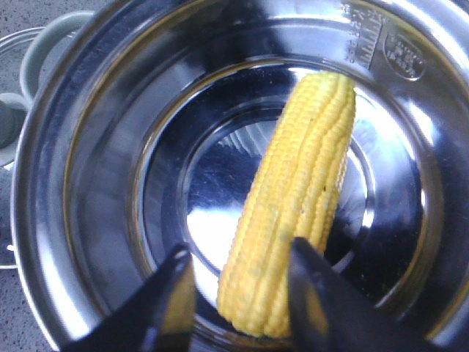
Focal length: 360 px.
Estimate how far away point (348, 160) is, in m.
0.24
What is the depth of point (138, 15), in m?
0.19
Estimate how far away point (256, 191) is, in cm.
17.8
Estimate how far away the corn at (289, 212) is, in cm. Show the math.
True size ≈ 13.5 cm
Endpoints: (248, 334), (336, 73)
Apparent size = sqrt((336 - 248)^2 + (334 - 73)^2) = 275 px
Depth = focal length * true size / apparent size = 360 * 13.5 / 275 = 17.7 cm
